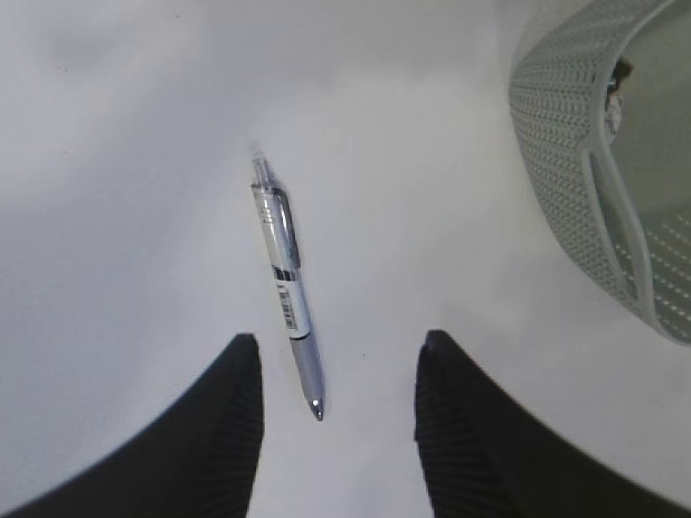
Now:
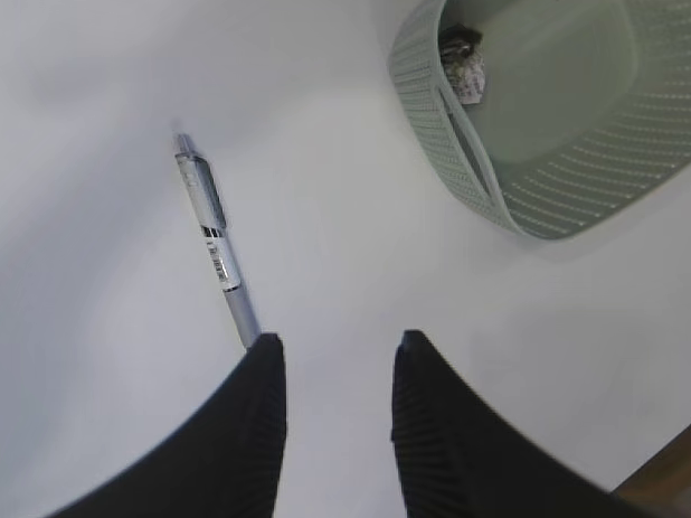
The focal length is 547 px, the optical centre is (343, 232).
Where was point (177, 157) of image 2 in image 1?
[253, 187]
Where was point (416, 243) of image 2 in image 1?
[509, 296]
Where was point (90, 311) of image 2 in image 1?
[142, 349]
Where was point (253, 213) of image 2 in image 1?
[331, 253]
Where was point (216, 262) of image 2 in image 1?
[285, 307]
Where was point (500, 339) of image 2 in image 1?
[586, 405]
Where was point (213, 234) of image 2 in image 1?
[285, 277]
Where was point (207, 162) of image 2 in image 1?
[285, 194]
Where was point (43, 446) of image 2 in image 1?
hidden
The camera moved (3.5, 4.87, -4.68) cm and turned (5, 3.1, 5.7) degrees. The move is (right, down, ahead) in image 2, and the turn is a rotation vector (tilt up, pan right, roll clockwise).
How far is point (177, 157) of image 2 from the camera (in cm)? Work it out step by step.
Same point in image 1: (253, 187)
Lens distortion: small
Without the rotation = (253, 187) rotated by (-5, -3.1, -5.7) degrees = (221, 245)
Shift in y = 245 - 157 = 88 px
Pixels from centre = 245 - 232 = 13 px
Depth = (focal length × move down - pixels from centre × move ahead) / shift = (547 × 4.87 - 13 × (-4.68)) / 88 = (2663.89 - (-60.84)) / 88 = 2724.73 / 88 = 31.0 cm
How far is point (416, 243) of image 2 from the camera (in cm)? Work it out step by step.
Same point in image 1: (509, 296)
Lens distortion: small
Without the rotation = (509, 296) rotated by (-5, -3.1, -5.7) degrees = (487, 328)
Shift in y = 328 - 243 = 85 px
Pixels from centre = 328 - 232 = 96 px
Depth = (focal length × move down - pixels from centre × move ahead) / shift = (547 × 4.87 - 96 × (-4.68)) / 85 = (2663.89 - (-449.28)) / 85 = 3113.17 / 85 = 36.6 cm
